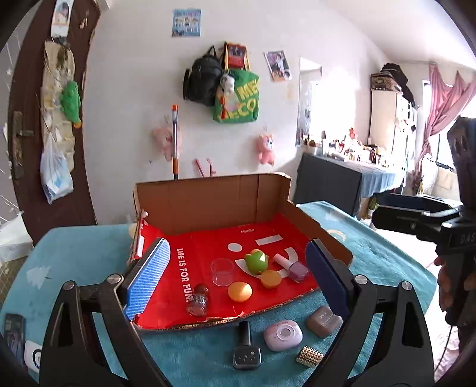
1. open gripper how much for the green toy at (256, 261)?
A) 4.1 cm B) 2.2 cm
A
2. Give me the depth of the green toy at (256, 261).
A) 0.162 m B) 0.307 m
B
